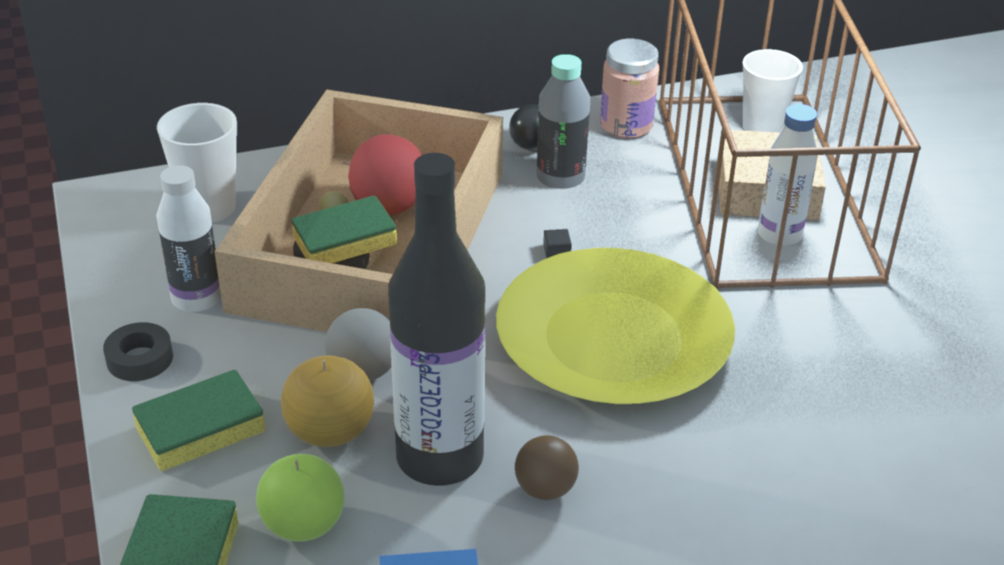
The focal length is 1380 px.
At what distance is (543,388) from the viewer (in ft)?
4.139

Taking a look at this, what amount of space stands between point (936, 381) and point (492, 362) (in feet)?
1.343

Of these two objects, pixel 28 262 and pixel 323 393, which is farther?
pixel 28 262

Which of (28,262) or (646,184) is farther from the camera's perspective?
(28,262)

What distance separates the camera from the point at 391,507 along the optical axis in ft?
3.767

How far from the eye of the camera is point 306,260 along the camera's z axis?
4.204ft

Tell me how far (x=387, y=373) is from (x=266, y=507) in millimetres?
224

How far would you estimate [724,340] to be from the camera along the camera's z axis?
1287 millimetres

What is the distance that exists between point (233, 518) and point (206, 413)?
119 mm

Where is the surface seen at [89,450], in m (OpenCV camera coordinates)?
(-0.356, 0.145, 1.193)

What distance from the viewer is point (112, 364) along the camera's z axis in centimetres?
125.5

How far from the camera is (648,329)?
132.2 cm

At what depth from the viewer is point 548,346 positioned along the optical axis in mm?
1300

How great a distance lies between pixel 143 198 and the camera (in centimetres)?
148.2

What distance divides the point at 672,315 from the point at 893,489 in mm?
275

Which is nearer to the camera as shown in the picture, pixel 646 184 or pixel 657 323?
pixel 657 323

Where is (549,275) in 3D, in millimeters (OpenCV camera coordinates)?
(47, -7, 1363)
